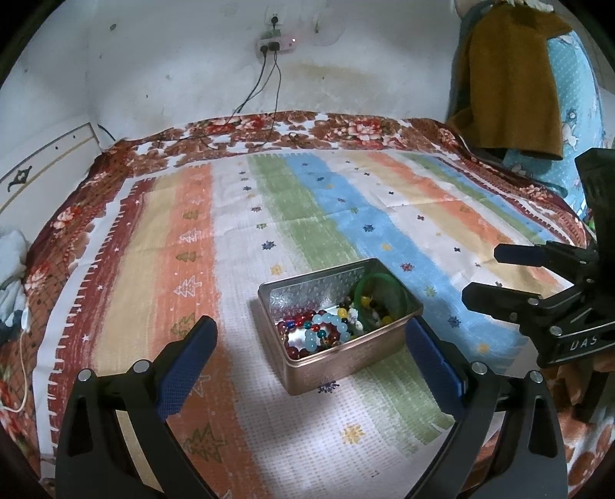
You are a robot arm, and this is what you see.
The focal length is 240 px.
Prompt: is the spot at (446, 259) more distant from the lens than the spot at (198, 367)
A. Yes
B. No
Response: A

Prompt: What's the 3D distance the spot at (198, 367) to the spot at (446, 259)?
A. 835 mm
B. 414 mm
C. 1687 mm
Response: B

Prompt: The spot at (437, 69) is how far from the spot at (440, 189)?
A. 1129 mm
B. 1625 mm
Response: A

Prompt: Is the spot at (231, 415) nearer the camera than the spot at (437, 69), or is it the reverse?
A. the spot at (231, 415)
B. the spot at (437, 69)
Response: A

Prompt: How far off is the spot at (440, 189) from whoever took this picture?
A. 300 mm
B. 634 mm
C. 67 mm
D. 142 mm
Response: B

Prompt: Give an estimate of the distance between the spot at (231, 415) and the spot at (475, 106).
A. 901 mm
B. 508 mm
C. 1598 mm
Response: C

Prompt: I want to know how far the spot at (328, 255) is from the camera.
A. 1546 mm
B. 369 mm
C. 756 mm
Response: B

